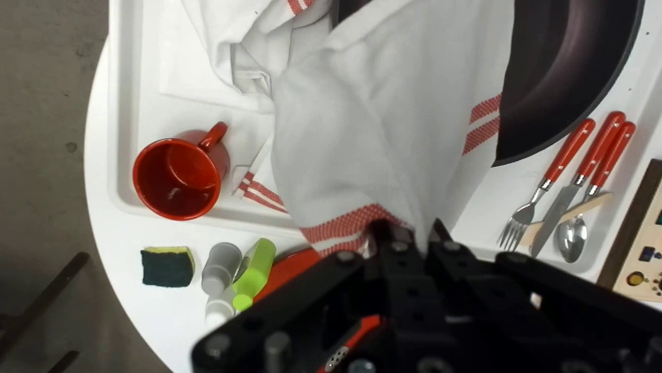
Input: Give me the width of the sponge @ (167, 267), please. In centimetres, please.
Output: Around 7.0 cm
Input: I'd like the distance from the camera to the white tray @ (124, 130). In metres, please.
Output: Around 0.451 m
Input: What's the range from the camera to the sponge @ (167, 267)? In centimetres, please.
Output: Around 51.2 cm
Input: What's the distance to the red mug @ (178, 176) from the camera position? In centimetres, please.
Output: Around 48.1 cm
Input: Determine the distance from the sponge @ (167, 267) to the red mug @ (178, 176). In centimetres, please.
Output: Around 12.9 cm
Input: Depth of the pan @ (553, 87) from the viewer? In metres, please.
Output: Around 0.423 m
